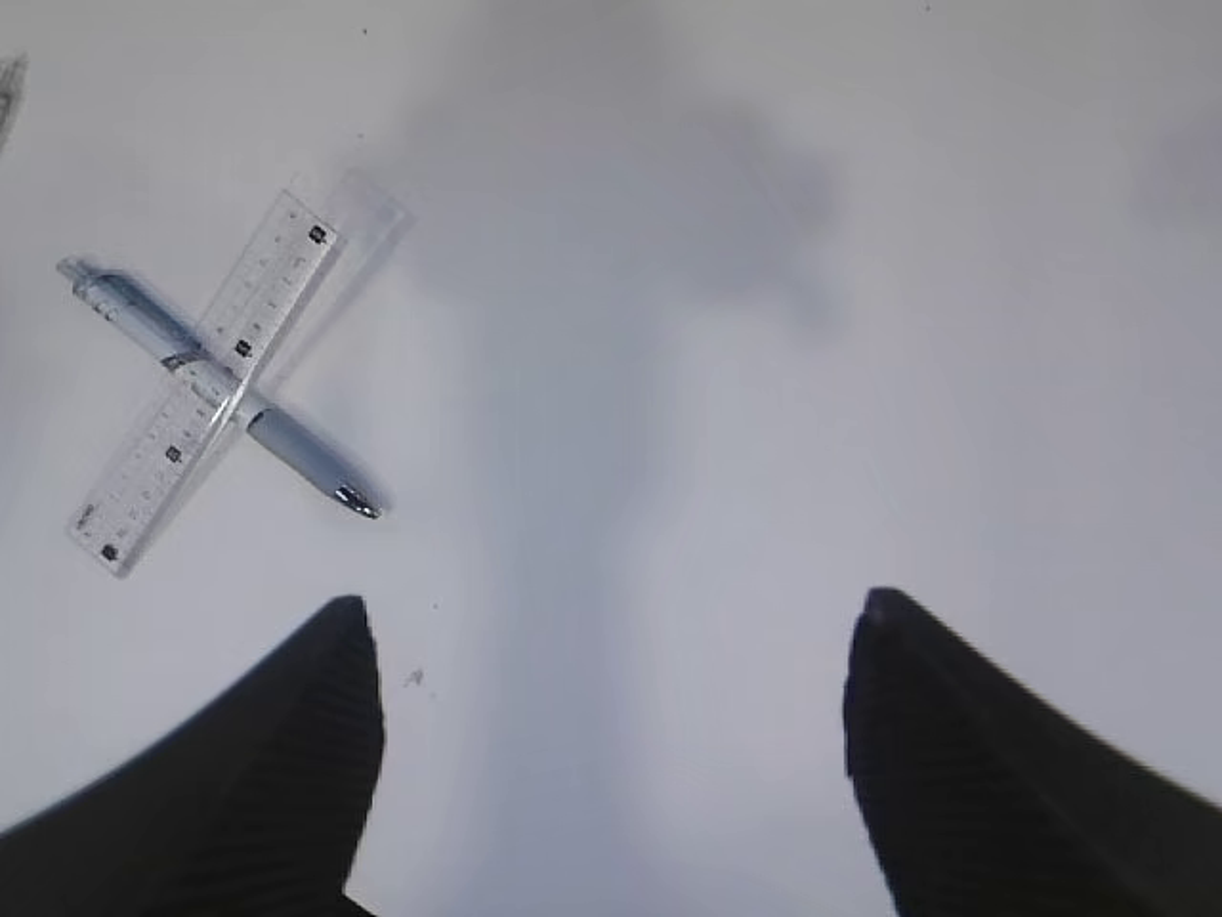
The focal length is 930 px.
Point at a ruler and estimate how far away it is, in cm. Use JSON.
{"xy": [277, 272], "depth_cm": 32.4}
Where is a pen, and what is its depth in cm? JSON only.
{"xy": [117, 297], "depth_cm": 34.3}
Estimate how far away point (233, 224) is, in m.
0.34
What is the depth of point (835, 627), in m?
0.32
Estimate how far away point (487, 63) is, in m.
0.33
